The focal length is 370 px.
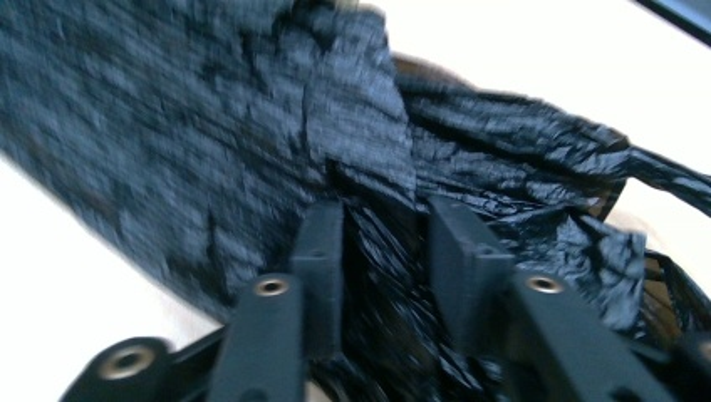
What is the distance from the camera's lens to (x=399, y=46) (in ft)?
0.69

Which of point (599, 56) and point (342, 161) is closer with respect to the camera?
point (342, 161)

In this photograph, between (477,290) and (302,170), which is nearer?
(477,290)

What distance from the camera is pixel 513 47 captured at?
0.776ft

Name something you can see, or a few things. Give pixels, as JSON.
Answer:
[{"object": "bag", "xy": [210, 126]}]

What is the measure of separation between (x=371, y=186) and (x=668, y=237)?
173 mm

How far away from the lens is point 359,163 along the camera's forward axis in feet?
0.38

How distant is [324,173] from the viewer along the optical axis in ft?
0.40

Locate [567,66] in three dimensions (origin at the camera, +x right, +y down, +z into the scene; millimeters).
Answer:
(142, -90, 241)

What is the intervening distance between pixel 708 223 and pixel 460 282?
20.7 centimetres

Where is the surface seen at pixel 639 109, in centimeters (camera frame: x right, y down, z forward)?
(18.6, -6.0, 23.6)

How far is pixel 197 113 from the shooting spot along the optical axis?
14.0cm

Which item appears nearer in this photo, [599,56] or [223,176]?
[223,176]

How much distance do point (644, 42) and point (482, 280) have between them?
1.072 ft

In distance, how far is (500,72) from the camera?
0.22m

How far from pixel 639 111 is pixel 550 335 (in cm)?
24.9

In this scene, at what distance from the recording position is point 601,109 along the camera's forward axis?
0.738 feet

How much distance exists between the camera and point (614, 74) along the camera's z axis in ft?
0.82
